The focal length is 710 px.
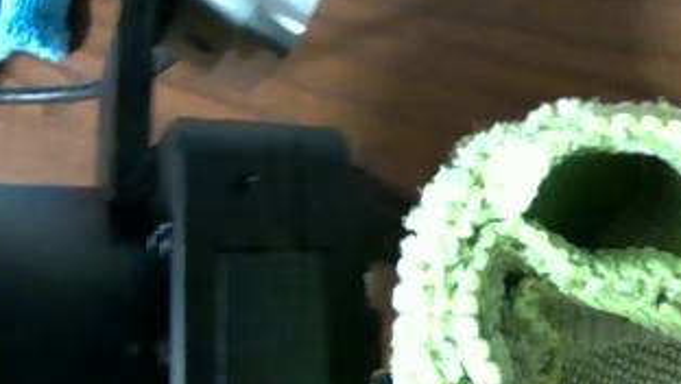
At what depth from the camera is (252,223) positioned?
0.108 m

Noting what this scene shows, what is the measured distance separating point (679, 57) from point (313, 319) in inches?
4.92

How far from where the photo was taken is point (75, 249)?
124 mm

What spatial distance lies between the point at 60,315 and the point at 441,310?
6.6 centimetres

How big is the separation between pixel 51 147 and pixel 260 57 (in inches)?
8.69

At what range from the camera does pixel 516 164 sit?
0.260 ft

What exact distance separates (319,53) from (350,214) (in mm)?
140

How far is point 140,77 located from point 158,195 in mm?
30

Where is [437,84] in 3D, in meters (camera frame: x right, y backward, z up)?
(0.031, -0.218, 0.033)

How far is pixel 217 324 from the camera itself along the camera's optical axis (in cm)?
10.3

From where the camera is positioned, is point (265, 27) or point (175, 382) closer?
point (175, 382)

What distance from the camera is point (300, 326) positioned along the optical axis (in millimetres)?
109

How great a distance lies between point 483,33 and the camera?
0.695ft

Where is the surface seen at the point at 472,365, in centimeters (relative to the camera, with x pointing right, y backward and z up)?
(1.5, -7.7, -1.9)

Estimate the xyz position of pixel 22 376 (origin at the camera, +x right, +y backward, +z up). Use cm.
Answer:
(-4.6, -11.3, -2.7)

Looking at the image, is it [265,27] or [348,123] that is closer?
[265,27]

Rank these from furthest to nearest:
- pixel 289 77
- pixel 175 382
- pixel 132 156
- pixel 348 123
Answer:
pixel 289 77, pixel 348 123, pixel 132 156, pixel 175 382

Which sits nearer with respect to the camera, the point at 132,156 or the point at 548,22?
the point at 132,156

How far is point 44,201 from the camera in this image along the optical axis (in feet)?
0.428

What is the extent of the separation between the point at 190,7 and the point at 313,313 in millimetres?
63

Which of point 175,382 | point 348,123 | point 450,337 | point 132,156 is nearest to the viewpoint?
point 450,337

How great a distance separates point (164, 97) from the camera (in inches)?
11.61

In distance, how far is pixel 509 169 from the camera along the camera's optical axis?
0.079 meters
